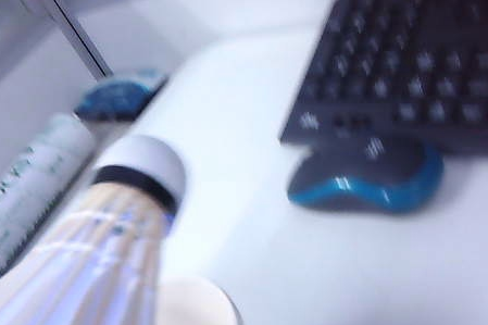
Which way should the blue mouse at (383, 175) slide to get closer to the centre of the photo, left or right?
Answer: Left
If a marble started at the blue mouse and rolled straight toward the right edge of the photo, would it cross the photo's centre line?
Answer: No
